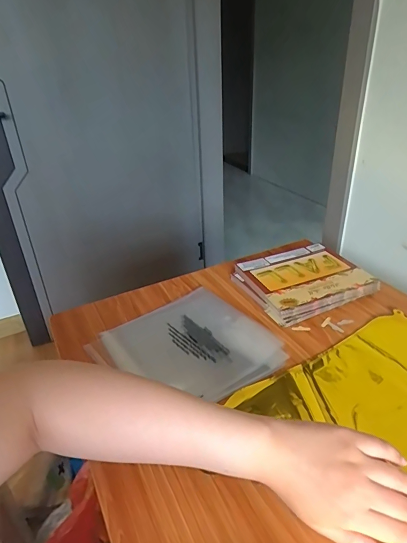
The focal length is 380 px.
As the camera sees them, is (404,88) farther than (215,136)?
No

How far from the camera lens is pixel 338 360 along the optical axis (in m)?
0.524

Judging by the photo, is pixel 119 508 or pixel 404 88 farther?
pixel 404 88

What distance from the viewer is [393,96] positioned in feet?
2.577

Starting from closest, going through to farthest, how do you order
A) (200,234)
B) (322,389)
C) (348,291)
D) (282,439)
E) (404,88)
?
(282,439) < (322,389) < (348,291) < (404,88) < (200,234)

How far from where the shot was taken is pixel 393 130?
0.816 m

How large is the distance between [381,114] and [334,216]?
0.256 metres

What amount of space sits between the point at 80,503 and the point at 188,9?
1.394 meters

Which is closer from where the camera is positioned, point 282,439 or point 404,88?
point 282,439

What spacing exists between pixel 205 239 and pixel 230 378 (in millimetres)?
1407

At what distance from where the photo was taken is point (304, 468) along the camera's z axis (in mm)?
331

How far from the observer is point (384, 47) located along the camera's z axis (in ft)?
2.455

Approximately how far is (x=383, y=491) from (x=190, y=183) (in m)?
1.504

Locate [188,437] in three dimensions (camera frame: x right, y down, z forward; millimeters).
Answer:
(-14, 151, 347)

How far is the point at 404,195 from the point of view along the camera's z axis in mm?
844

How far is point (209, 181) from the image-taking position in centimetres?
175.3

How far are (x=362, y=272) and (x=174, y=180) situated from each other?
1158 mm

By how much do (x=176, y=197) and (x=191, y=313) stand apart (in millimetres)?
1180

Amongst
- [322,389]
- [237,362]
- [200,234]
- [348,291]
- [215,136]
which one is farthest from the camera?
[200,234]

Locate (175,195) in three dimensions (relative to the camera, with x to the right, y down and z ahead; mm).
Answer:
(-124, -344, 1720)

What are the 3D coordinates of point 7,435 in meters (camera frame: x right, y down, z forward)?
(-0.163, 0.137, 0.319)

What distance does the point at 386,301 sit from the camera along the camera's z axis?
2.127 ft

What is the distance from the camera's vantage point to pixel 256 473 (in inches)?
13.45
